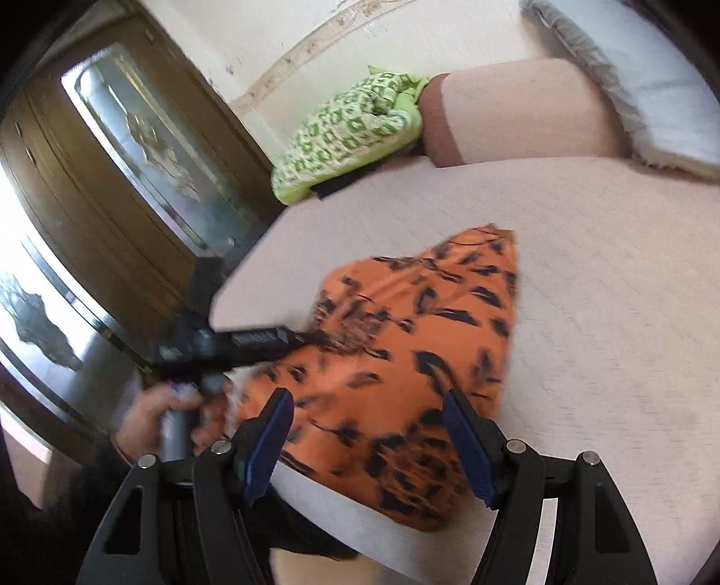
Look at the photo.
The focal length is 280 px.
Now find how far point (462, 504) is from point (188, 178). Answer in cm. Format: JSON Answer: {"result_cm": 126.6}
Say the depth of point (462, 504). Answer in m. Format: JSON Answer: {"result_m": 0.170}
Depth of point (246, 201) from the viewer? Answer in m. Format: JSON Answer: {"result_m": 1.082}
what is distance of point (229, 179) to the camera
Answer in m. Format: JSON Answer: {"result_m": 1.005}
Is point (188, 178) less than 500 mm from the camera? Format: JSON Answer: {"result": false}
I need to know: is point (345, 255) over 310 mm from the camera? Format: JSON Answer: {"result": true}
